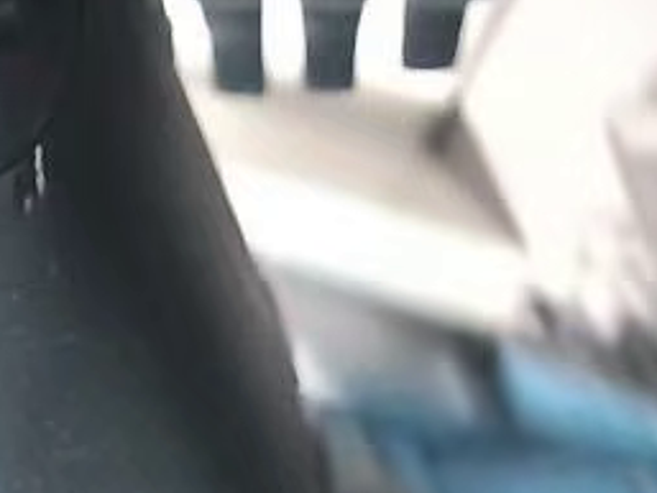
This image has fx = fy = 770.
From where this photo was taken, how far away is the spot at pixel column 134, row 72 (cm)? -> I'd say 6.5 cm.
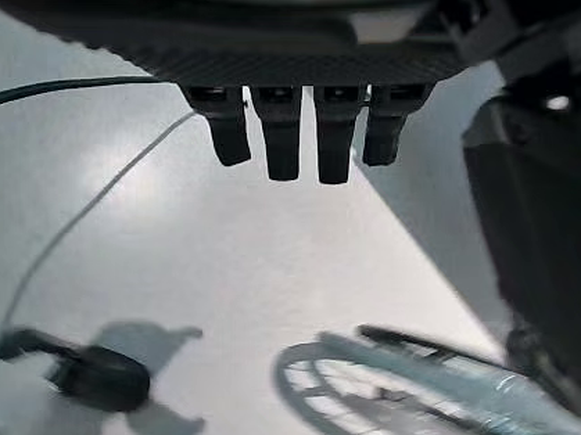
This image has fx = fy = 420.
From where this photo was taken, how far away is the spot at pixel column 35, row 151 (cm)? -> I'd say 57.9 cm.
